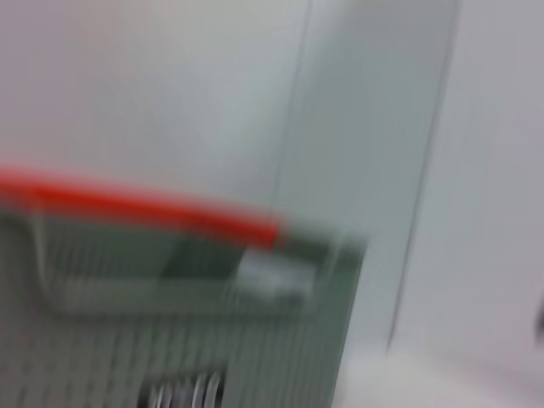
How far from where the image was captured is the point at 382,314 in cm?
94.3

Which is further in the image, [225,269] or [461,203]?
[461,203]

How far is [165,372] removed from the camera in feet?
0.908

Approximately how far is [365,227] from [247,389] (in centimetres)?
57.2

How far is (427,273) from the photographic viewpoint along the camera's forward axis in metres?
0.942

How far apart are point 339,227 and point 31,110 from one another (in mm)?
487

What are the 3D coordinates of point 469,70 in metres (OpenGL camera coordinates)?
(0.363, 0.247, -0.935)

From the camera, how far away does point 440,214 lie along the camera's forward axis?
37.01 inches

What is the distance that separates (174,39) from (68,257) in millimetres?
252

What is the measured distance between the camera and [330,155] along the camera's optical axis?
2.518ft

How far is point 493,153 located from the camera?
2.940 feet

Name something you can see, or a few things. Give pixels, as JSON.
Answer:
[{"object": "bin", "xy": [169, 306]}]

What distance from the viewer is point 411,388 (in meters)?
0.930

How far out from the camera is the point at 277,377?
13.51 inches

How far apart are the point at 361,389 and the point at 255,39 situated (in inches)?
22.93

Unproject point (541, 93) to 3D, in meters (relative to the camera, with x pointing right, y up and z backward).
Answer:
(0.451, 0.188, -0.859)

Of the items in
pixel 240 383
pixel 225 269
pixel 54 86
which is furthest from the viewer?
pixel 225 269

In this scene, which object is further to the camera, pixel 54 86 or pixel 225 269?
pixel 225 269
